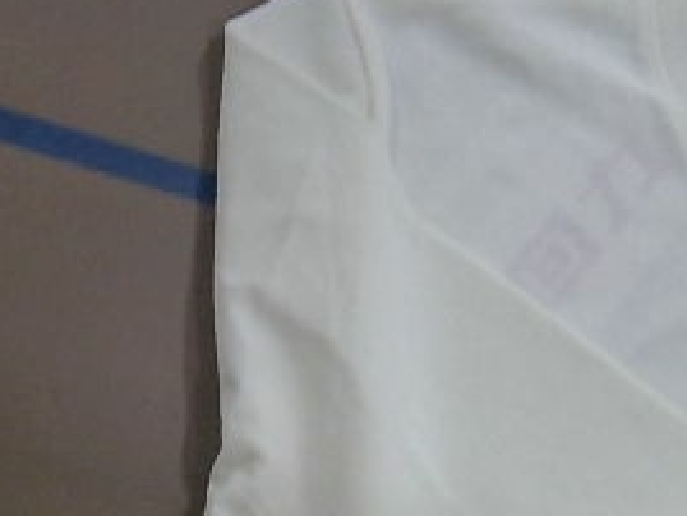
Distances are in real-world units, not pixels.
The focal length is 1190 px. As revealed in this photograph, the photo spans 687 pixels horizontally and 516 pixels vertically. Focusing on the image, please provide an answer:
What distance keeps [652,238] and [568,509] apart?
9.0 centimetres

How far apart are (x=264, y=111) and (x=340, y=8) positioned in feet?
0.140

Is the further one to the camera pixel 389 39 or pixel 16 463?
pixel 389 39

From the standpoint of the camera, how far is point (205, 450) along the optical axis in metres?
0.328

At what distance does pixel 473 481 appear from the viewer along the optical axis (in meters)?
0.348

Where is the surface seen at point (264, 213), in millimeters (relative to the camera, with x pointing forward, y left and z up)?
(352, 23, 13)

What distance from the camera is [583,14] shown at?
0.404 meters

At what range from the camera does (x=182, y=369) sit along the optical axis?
1.090 feet

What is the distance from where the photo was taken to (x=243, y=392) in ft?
1.100

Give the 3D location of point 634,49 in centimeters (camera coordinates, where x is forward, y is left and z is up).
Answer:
(40.6, -9.1, 6.6)

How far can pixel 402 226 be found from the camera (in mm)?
364

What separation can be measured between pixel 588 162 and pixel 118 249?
15.0 centimetres

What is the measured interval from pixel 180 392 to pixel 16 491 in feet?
0.176

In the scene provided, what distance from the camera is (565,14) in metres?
0.402

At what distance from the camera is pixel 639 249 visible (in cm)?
38.5

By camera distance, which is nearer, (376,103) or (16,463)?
(16,463)

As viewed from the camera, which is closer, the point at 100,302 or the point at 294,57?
the point at 100,302

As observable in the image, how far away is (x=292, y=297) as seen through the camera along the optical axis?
348 millimetres

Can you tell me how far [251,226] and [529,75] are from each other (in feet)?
0.344

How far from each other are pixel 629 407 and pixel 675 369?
20 mm

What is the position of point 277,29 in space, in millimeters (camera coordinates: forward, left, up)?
(370, 21, 69)
